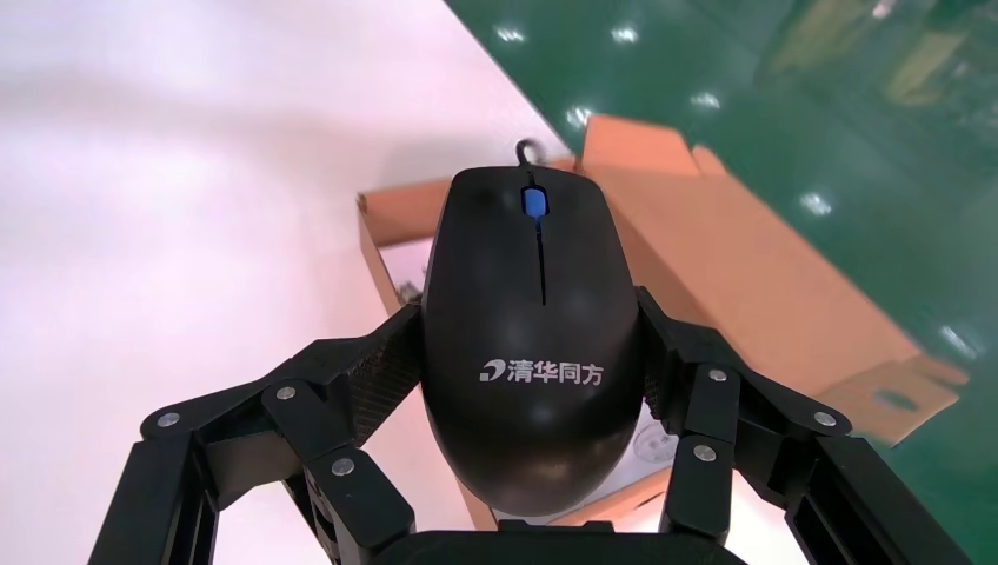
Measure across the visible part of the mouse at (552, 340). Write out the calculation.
Actual size: about 5.7 cm
Endpoints: (423, 340), (640, 340)
Size in pixels = 640 - 423 = 217 px
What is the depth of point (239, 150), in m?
0.45
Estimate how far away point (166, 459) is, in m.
0.09
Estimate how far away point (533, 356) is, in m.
0.12
